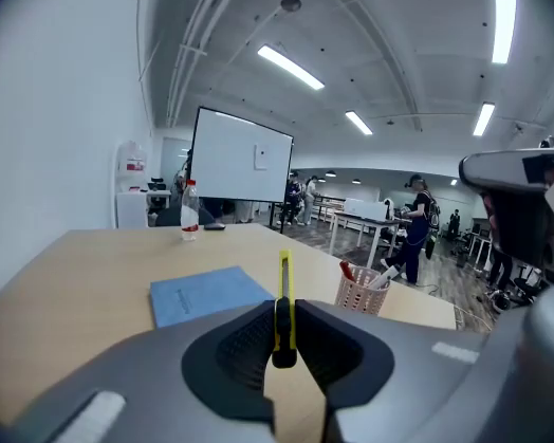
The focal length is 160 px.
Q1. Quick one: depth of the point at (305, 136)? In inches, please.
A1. about 224.9 inches

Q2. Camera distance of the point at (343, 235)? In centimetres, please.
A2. about 434.4 centimetres

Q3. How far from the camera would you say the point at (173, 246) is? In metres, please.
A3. about 0.486 metres

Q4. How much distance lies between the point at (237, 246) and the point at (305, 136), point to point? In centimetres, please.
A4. about 626.1 centimetres

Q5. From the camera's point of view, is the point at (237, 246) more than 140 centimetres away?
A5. no

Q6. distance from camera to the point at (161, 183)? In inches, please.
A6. about 138.3 inches

